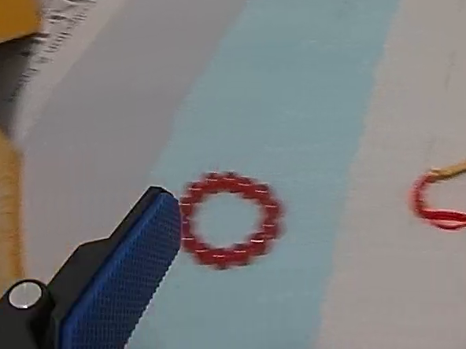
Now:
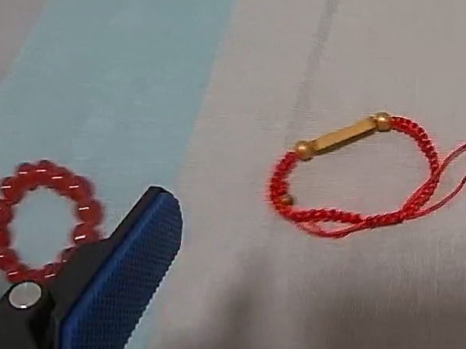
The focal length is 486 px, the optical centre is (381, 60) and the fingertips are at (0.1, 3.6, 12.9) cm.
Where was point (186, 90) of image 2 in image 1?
[346, 131]
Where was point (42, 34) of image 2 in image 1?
[213, 77]
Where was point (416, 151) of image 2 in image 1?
out of view
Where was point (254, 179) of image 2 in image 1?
[400, 191]
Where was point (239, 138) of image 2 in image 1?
[388, 165]
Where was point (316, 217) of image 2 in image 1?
[441, 216]
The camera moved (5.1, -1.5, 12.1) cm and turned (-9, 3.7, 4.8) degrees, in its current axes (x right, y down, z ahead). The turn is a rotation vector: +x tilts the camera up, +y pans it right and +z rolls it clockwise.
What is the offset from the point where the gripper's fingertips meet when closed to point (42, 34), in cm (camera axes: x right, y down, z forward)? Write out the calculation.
Same point in image 1: (213, 77)
Lens distortion: too large to triangulate
Depth by eye ≈ 25.6 cm
Right of the camera ≈ -21.8 cm
Down from the camera ≈ -1.6 cm
Offset = (right, down, depth) − fingertips = (-21.8, -1.6, 25.6) − (0.1, 3.6, 12.9) = (-21.9, -5.2, 12.7) cm
Between the fingers? no
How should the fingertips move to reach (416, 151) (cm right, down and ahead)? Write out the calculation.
Same point in image 1: out of view, so can't triangulate
Depth by eye ≈ 20.5 cm
Right of the camera = (x − centre x) × depth ÷ focal length = (416 − 381) × 20.5 ÷ 486 = 1.5 cm
Down from the camera = (y − centre y) × depth ÷ focal length = (151 − 60) × 20.5 ÷ 486 = 3.8 cm
Offset = (right, down, depth) − fingertips = (1.5, 3.8, 20.5) − (0.1, 3.6, 12.9) = (1.4, 0.2, 7.6) cm
Between the fingers? no
